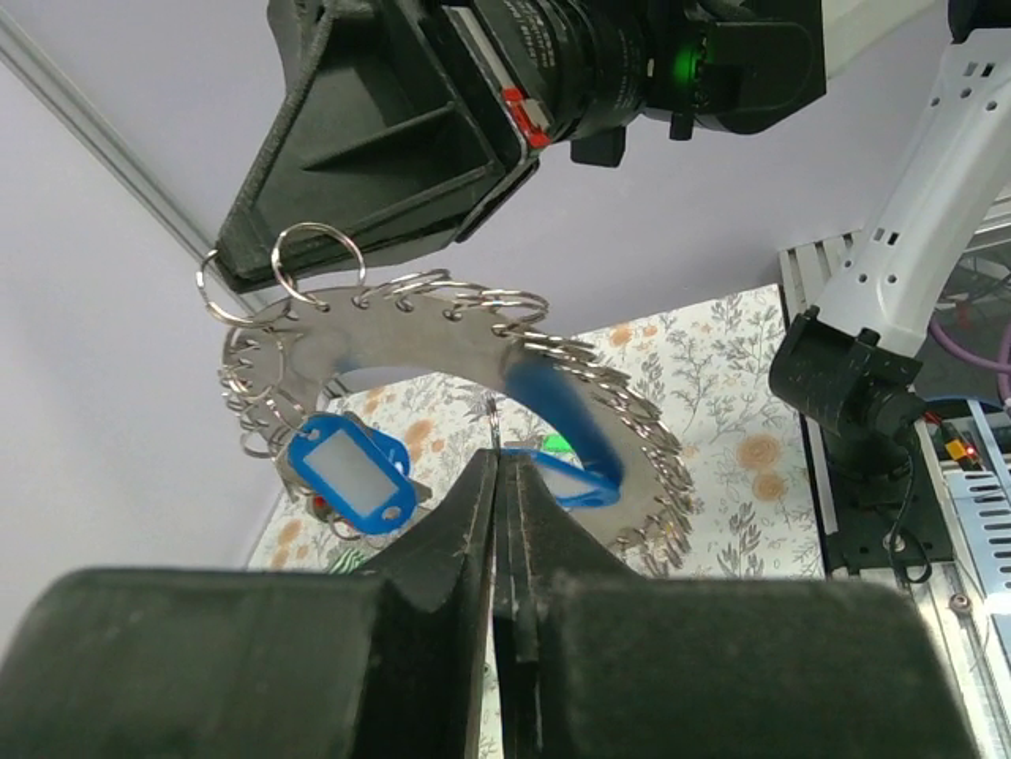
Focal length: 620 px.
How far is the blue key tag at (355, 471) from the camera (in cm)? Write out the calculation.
True span ≈ 2.1 cm
Edges: (327, 500), (380, 448)
Span in pixels = √((380 - 327)² + (500 - 448)²) = 74 px
Distance = focal length · true span / span in pixels = 620 · 2.1 / 74 = 17.6 cm
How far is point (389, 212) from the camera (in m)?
0.164
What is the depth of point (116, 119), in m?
0.774
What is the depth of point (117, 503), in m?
0.728
